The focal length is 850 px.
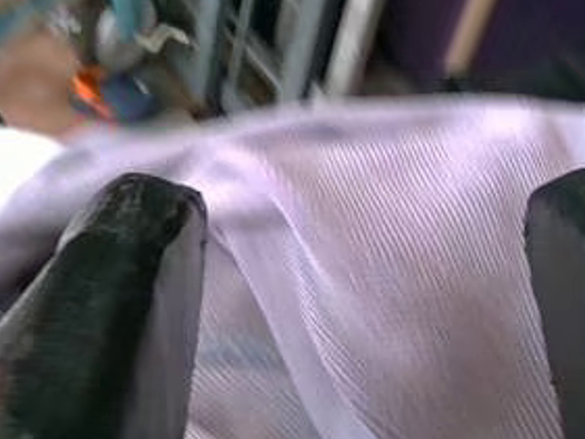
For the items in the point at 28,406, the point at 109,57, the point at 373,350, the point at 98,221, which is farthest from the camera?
the point at 109,57

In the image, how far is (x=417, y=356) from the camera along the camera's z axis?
11.7cm

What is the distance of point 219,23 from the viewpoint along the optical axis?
118.5cm

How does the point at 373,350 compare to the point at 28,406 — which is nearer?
the point at 28,406

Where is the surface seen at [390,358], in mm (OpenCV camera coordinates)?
(13, 19, 117)

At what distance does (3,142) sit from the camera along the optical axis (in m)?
0.307

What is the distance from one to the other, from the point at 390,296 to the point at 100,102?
3.787 feet

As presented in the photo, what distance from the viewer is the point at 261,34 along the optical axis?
46.75 inches

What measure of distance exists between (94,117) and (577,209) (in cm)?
119.7

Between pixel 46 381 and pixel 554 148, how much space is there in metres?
0.100

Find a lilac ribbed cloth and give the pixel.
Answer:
(469, 265)

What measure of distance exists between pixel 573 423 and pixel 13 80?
127.7 centimetres

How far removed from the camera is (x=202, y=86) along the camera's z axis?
4.080 ft

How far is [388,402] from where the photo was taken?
0.116 meters

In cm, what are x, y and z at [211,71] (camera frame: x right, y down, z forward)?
(-11.9, -21.8, 123.0)

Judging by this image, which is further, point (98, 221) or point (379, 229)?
point (379, 229)

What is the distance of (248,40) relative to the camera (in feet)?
3.937

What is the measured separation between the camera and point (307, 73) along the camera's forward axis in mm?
1087
